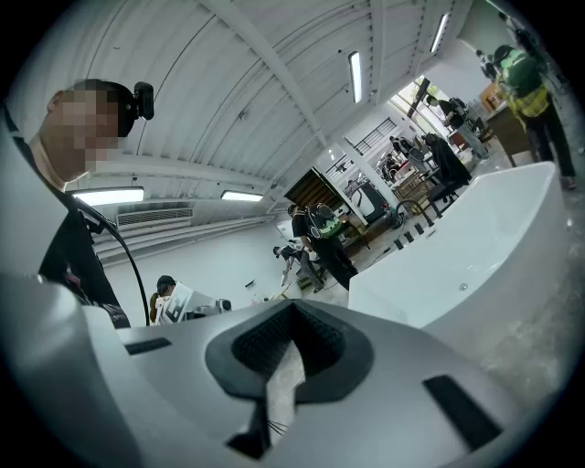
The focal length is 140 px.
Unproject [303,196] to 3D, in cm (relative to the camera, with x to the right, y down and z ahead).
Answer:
(37.7, -121.1, 452.1)

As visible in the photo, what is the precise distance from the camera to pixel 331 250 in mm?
1720

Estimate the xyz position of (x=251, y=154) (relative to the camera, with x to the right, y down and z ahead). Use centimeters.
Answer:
(-69.7, -136.8, 217.4)

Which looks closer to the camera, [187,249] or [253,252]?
[187,249]

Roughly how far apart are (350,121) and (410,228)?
289.1 centimetres

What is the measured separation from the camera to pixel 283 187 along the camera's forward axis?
384.3 centimetres

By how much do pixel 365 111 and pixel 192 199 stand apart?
14.035 feet

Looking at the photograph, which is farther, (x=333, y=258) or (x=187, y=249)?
(x=187, y=249)

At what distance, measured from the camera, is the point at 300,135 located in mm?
2490

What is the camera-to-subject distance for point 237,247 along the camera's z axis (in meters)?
3.316

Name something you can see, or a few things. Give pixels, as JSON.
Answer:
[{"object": "tub", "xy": [457, 265]}]

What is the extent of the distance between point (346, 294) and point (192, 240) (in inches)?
118.64

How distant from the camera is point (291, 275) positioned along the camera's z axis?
155.00 inches

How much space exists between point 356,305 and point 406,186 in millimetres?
2866

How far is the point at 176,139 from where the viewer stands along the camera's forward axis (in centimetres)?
112.6

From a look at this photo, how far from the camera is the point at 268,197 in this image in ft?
12.944

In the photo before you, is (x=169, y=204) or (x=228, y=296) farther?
(x=228, y=296)

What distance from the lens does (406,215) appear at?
257.2cm
